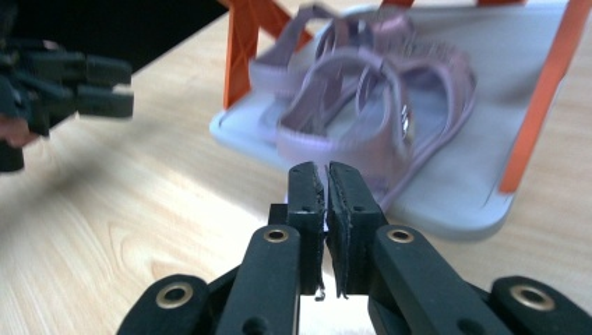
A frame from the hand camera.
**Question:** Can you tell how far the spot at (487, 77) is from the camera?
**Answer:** I'd estimate 220 mm.

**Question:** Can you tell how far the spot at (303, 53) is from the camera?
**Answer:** I'd estimate 331 mm.

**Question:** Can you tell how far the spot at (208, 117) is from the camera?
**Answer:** I'd estimate 316 mm.

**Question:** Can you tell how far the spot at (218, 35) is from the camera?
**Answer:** I'd estimate 498 mm.

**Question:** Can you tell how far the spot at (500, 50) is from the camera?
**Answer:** I'd estimate 238 mm.

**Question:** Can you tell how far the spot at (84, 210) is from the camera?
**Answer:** I'd estimate 268 mm.

